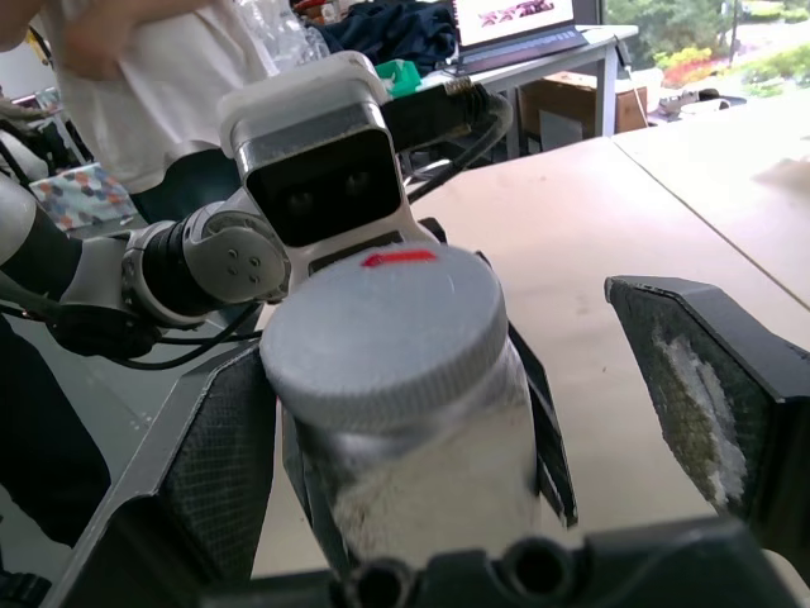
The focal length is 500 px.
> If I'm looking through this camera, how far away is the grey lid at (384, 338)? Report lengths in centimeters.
~8.7 cm.
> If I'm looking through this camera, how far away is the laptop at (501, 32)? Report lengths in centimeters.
~120.3 cm.
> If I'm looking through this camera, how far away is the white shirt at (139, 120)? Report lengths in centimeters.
~85.6 cm.
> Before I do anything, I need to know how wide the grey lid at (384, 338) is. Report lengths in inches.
~1.8 in.
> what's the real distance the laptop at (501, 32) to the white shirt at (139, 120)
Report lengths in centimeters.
~85.2 cm.
